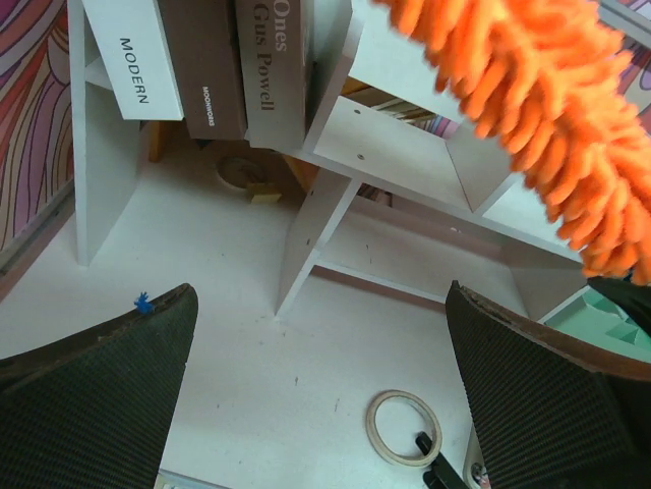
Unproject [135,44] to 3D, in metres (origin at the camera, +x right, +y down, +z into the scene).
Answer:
(-0.117, -0.123, 0.245)

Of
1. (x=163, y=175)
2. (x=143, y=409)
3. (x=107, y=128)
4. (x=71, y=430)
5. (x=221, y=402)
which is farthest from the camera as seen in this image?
(x=163, y=175)

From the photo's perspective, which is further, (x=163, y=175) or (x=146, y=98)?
(x=163, y=175)

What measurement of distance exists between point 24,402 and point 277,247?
0.55 metres

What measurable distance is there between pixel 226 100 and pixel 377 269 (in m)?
0.28

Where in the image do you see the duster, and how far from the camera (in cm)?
(549, 112), 16.1 cm

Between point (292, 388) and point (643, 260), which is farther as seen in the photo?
point (292, 388)

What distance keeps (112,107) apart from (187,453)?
34.2 cm

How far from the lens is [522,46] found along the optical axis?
0.493ft

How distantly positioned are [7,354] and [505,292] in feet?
1.91

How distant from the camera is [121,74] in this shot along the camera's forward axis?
257 millimetres

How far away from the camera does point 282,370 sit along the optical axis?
48.0 cm

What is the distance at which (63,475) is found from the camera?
7.8cm

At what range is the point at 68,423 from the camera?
0.250 feet

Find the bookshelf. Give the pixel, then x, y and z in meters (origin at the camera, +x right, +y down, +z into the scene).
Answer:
[407, 143], at (0.092, -0.113, 0.449)

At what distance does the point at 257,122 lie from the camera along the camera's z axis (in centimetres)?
30.6

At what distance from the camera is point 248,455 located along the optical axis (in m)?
0.40

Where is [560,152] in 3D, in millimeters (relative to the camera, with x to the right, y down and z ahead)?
(106, -41, 178)

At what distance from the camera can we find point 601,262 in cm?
21.4
